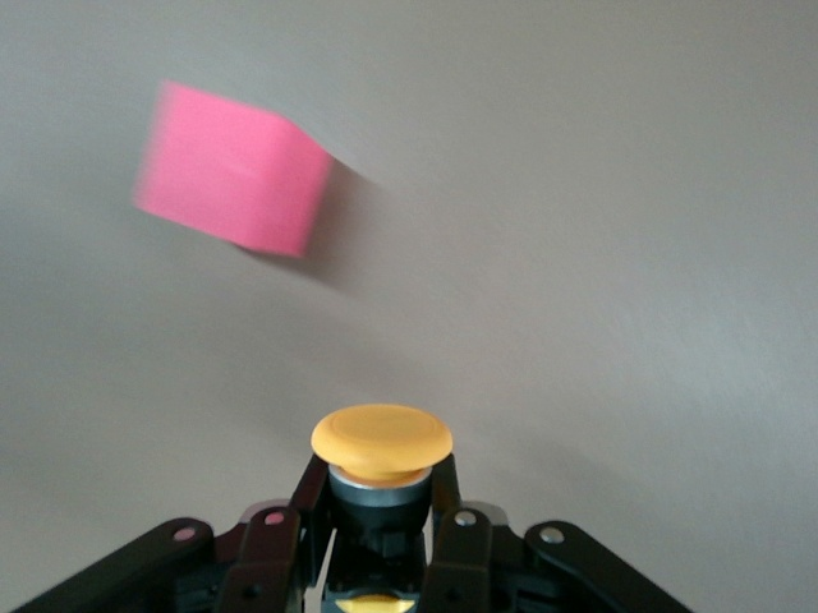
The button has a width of 3.8 cm.
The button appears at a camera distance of 12.9 cm.
